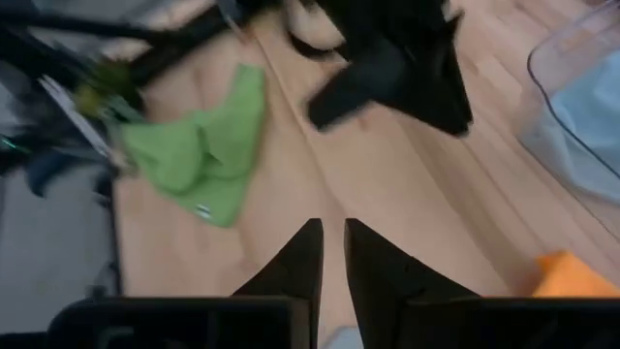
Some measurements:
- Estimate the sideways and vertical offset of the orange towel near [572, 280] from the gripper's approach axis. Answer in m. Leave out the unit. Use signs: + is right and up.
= [0.209, -0.115]
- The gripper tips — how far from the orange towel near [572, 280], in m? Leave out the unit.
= 0.265
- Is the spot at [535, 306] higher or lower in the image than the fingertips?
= lower
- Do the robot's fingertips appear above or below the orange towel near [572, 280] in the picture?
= above
